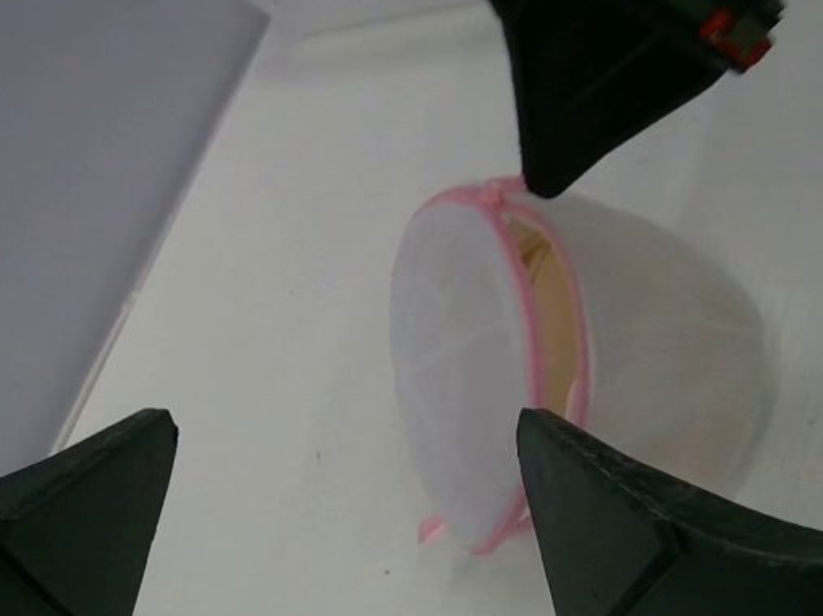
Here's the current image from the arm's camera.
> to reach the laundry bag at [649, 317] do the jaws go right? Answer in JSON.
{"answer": true}
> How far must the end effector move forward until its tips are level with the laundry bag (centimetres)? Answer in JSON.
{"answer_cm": 16}
